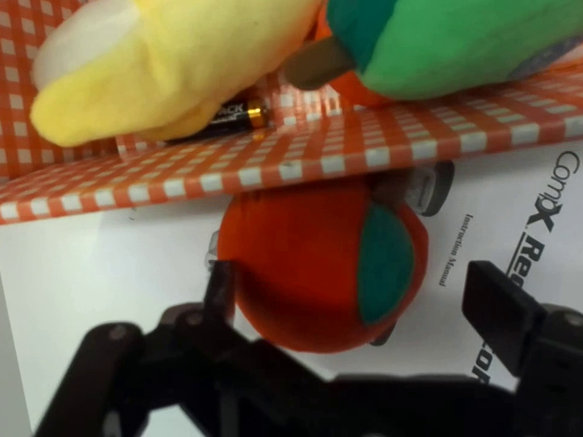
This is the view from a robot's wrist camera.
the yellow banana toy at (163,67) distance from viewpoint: 6 inches.
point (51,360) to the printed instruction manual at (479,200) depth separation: 2 inches.
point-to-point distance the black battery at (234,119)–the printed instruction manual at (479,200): 4 inches.
